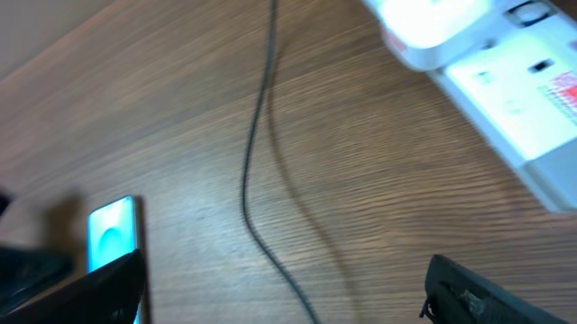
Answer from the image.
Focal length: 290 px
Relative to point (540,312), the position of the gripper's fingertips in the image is higher.
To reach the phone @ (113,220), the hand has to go left.
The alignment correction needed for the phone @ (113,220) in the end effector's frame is 17.4 cm left and 10.5 cm down.
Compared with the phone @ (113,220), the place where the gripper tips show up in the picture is lower.
